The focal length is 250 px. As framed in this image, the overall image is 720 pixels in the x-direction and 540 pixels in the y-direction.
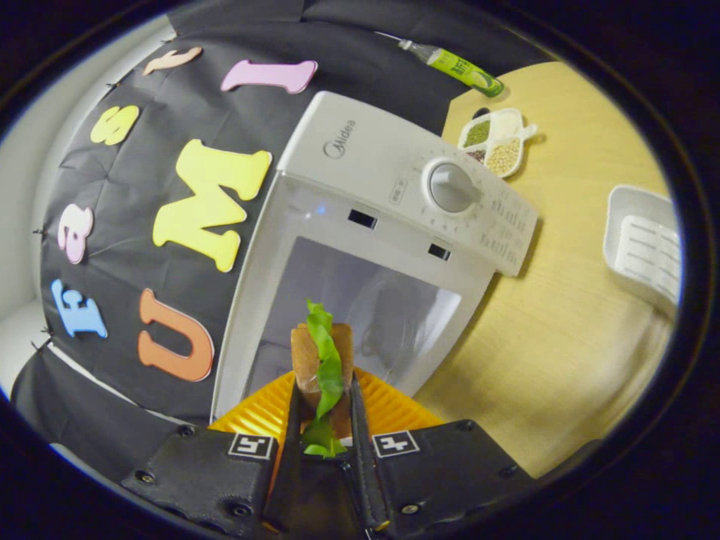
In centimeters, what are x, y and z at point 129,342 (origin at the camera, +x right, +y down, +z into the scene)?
(-68.7, 25.4, 44.3)

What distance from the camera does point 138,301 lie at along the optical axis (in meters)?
0.482

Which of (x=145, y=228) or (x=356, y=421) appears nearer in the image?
(x=356, y=421)

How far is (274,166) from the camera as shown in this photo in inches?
20.66

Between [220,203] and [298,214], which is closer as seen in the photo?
[298,214]

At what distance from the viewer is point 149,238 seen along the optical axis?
1.618 feet

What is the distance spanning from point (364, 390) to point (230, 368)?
125 millimetres

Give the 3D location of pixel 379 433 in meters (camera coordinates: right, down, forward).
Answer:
(0.011, 0.070, 0.072)

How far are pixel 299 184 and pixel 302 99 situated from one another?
1.907ft

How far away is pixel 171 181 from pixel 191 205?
0.391ft

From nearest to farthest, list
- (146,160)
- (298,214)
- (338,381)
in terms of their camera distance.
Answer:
(338,381)
(298,214)
(146,160)

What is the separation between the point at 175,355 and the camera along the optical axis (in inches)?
19.93

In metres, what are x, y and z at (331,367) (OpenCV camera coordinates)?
(-0.012, 0.055, 0.110)

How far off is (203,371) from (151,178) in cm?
68.5

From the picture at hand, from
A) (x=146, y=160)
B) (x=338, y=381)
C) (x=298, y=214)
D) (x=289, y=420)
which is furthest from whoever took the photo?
(x=146, y=160)

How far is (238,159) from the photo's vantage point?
0.504 metres

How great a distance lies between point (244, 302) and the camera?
0.492ft

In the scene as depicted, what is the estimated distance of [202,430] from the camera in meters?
0.052

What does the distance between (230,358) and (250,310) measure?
56mm

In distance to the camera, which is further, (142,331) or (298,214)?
(142,331)

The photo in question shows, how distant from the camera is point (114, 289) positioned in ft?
1.490

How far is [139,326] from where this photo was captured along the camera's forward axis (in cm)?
46.7

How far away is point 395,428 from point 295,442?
0.127 ft
